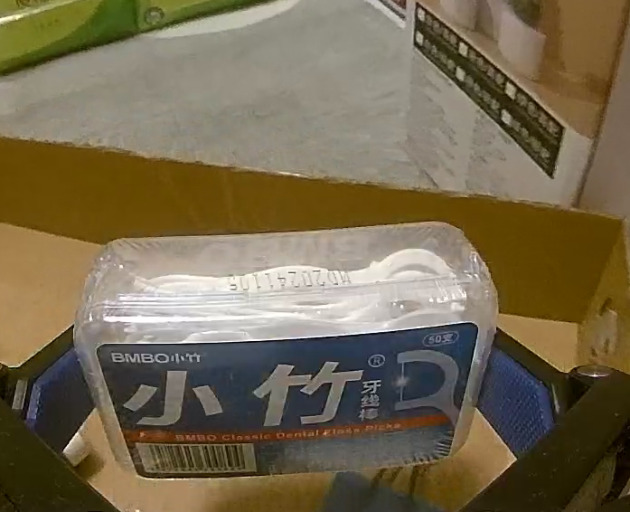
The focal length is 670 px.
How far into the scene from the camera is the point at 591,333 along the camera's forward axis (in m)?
0.24

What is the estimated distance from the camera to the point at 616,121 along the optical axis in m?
0.21

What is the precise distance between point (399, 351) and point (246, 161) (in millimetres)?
254

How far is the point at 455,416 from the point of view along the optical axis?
122 millimetres

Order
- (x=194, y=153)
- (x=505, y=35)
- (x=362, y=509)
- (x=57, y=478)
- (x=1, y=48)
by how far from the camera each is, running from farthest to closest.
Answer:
(x=1, y=48) > (x=194, y=153) > (x=505, y=35) > (x=362, y=509) > (x=57, y=478)

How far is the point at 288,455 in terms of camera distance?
123 mm

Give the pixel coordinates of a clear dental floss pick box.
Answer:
(286,348)

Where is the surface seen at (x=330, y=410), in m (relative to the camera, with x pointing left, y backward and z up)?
(-0.003, -0.118, -0.027)

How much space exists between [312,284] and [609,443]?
0.06 metres

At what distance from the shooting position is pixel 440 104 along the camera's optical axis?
303 mm

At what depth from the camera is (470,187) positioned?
30.2 cm

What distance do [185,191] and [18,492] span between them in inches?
8.22

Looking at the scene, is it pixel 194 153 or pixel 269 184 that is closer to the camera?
pixel 269 184

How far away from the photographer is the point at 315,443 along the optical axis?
0.400 feet

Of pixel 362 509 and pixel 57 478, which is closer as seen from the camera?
pixel 57 478

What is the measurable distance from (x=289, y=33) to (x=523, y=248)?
0.866 feet

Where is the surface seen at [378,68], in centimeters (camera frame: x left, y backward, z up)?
(-4.0, -40.8, 11.6)

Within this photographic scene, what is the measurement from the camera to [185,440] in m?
0.12
